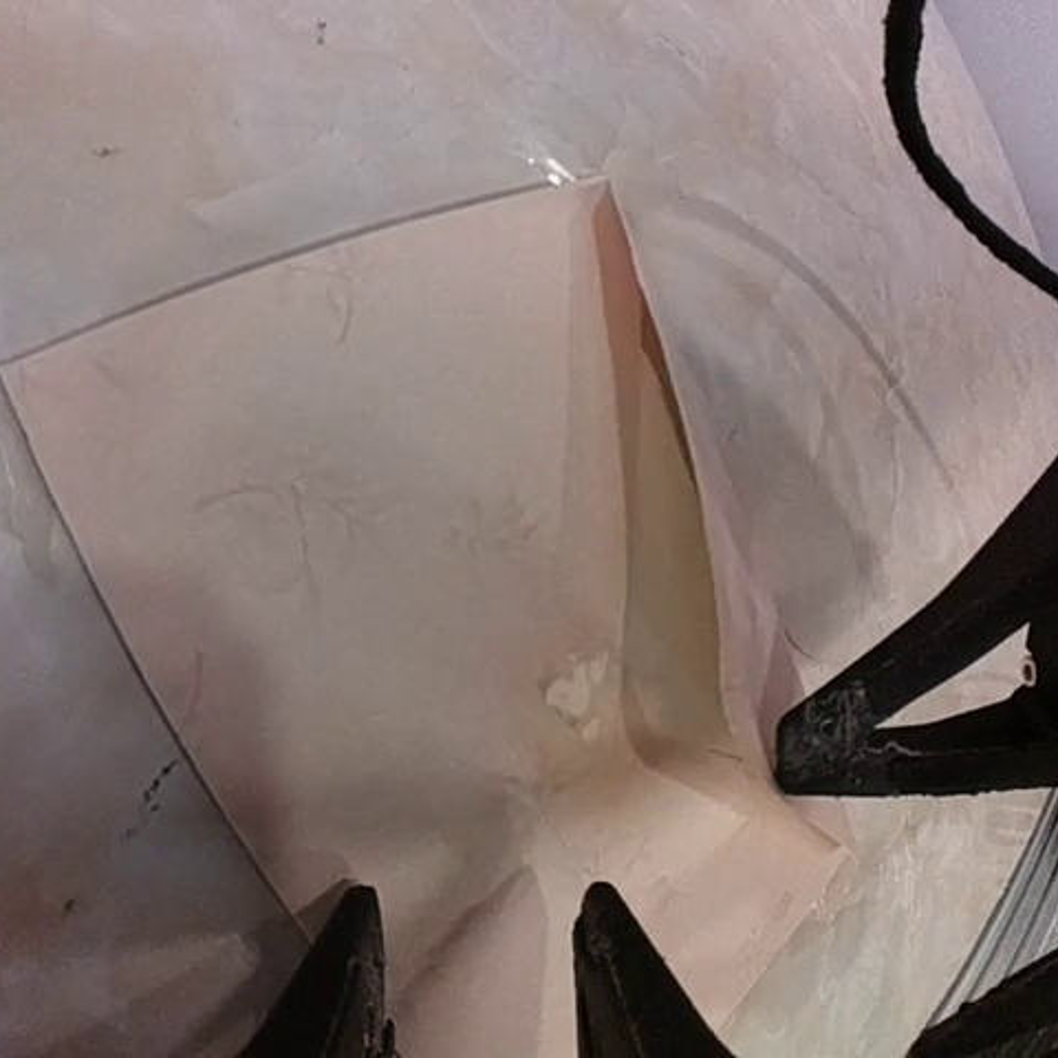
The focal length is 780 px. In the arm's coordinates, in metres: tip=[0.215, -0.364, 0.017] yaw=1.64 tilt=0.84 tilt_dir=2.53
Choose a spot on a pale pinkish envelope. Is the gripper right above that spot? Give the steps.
Pale pinkish envelope: pixel (371, 483)
Where the gripper would land: (435, 896)
Gap right in the picture ≈ -0.009 m
Gap up in the picture ≈ 0.058 m
Picture right, in the arm's axes = (cos(yaw), sin(yaw)) = (cos(1.64), sin(1.64)) = (-0.069, 0.998)
Picture up, in the arm's axes = (-sin(yaw), cos(yaw)) = (-0.998, -0.069)
Move = gap right · picture right + gap up · picture up = -0.009 · (-0.069, 0.998) + 0.058 · (-0.998, -0.069) = (-0.057, -0.013) m
New position = tip + move = (0.215, -0.364) + (-0.057, -0.013) = (0.158, -0.377) m
Length of the move = √((-0.057)² + (-0.013)²) = 0.058 m
Lined up (within 0.02 m)? 0.058 ≥ 0.02, so no
